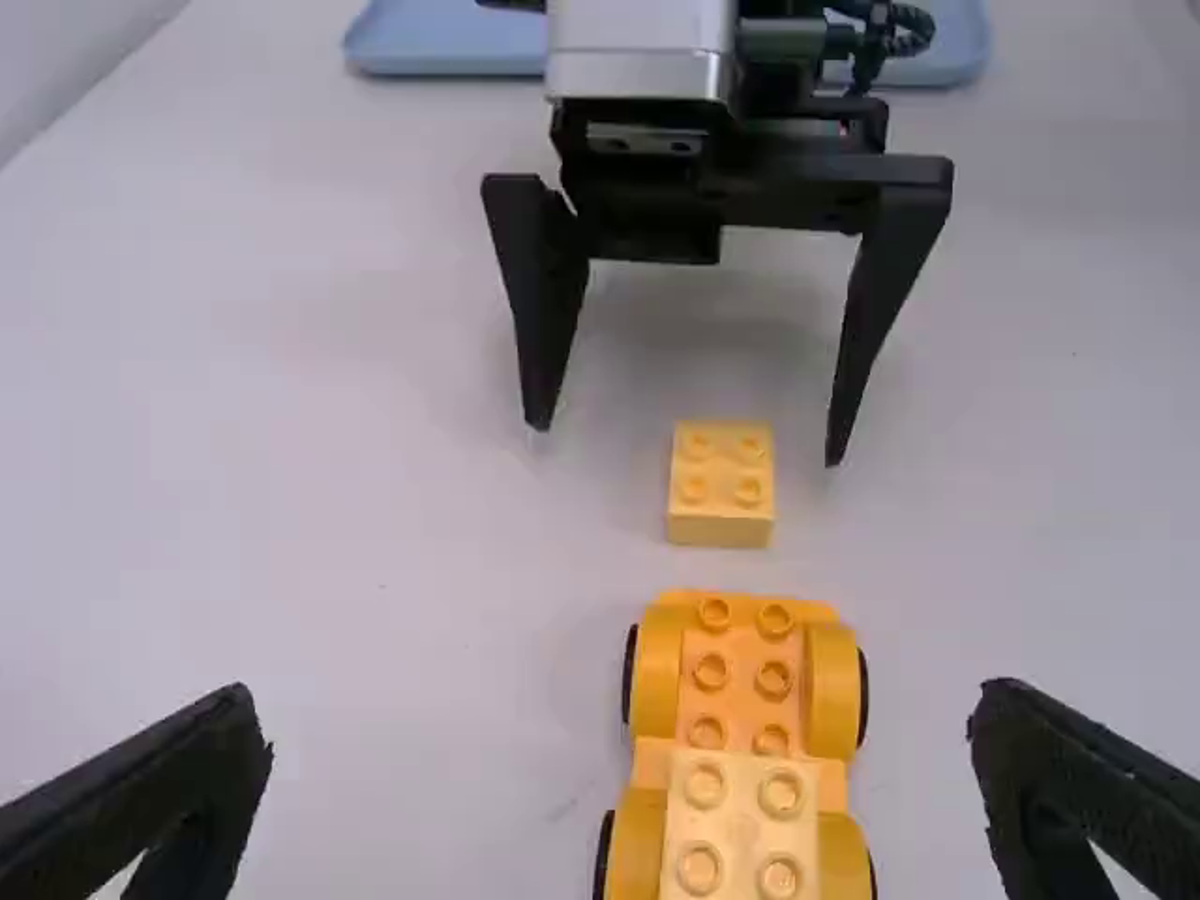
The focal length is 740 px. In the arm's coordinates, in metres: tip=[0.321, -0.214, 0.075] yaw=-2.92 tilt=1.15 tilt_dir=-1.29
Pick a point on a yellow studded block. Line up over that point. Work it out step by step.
Yellow studded block: pixel (722, 460)
Where the gripper would land: (661, 845)
Error right in the picture ~ 0.022 m
Error up in the picture ~ 0.113 m
Picture right, in the arm's axes = (cos(yaw), sin(yaw)) = (cos(-2.92), sin(-2.92)) = (-0.976, -0.220)
Picture up, in the arm's axes = (-sin(yaw), cos(yaw)) = (0.220, -0.976)
Move = error right * picture right + error up * picture up = 0.022 * (-0.976, -0.220) + 0.113 * (0.220, -0.976) = (0.003, -0.115) m
New position = tip + move = (0.321, -0.214) + (0.003, -0.115) = (0.324, -0.329) m
Length of the move = sqrt(0.003**2 + (-0.115)**2) = 0.115 m
Lined up before moving (within 0.02 m)? 0.115 >= 0.02, so no
